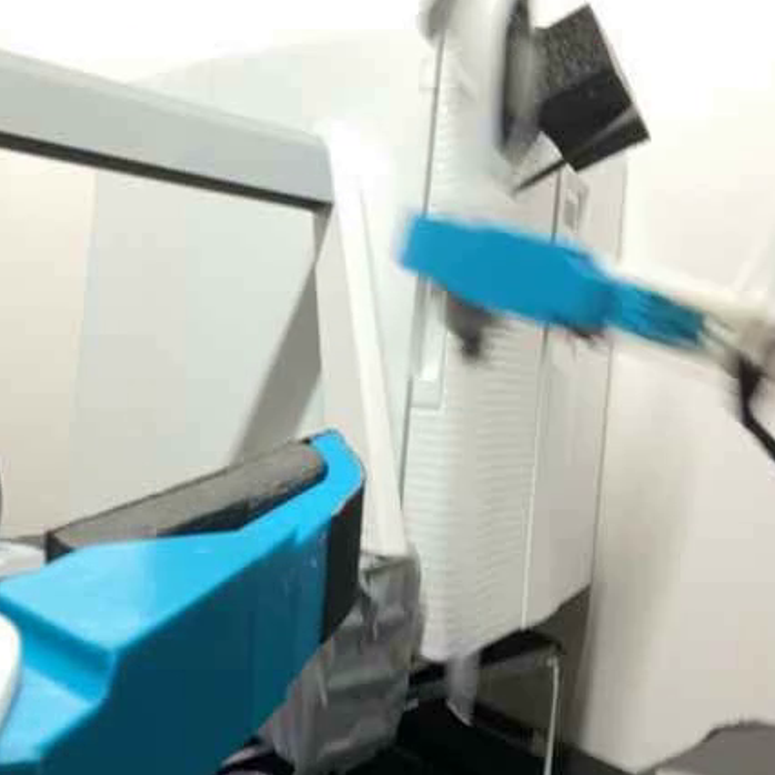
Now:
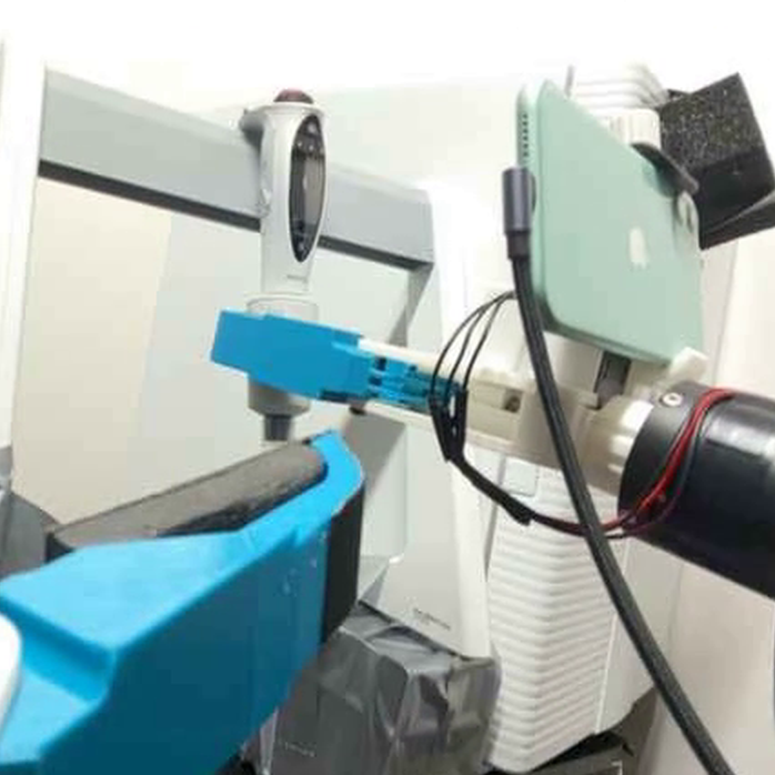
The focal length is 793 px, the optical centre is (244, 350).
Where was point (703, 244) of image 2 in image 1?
[576, 165]
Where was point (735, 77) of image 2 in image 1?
[586, 6]
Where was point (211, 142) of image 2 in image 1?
[107, 97]
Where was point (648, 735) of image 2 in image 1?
[584, 639]
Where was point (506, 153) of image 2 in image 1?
[393, 95]
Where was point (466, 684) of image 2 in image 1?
[387, 581]
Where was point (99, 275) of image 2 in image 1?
[35, 256]
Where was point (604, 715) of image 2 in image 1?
[529, 612]
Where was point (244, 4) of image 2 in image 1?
out of view
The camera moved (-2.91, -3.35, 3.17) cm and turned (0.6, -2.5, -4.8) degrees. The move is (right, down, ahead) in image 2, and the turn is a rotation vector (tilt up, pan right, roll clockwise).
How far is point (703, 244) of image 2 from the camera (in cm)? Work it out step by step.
Match in image 1: (576, 165)
Lens distortion: small
Corrected for the turn = (576, 165) rotated by (-0.6, 2.5, 4.8) degrees = (631, 200)
Parallax in x = 631 − 703 = -72 px
Pixels from centre = 631 − 244 = 387 px
Depth = (focal length × move right − pixels from centre × move ahead) / parallax = (793 × (-2.91) − 387 × 3.17) / (-72) = (-2307.63 − 1226.79) / (-72) = -3534.42 / (-72) = 49.1 cm
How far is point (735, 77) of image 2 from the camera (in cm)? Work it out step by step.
Match in image 1: (586, 6)
Lens distortion: small
Corrected for the turn = (586, 6) rotated by (-0.6, 2.5, 4.8) degrees = (654, 40)
Parallax in x = 654 − 735 = -81 px
Pixels from centre = 654 − 244 = 410 px
Depth = (focal length × move right − pixels from centre × move ahead) / parallax = (793 × (-2.91) − 410 × 3.17) / (-81) = (-2307.63 − 1299.7) / (-81) = -3607.33 / (-81) = 44.5 cm
